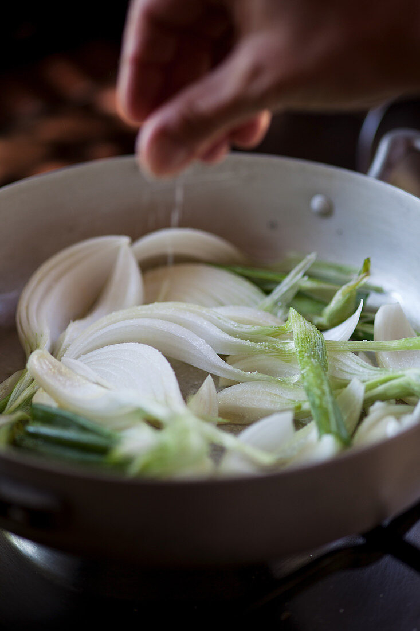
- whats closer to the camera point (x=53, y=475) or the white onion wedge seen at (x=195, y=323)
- Point (x=53, y=475).
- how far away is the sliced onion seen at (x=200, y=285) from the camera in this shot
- 49.6 cm.
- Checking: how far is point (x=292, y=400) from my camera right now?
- 40.3 cm.
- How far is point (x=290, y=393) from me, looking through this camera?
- 40.7 cm.
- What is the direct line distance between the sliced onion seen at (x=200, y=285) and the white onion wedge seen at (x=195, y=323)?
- 6.5 cm.
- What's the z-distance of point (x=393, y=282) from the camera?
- 50.6 cm.
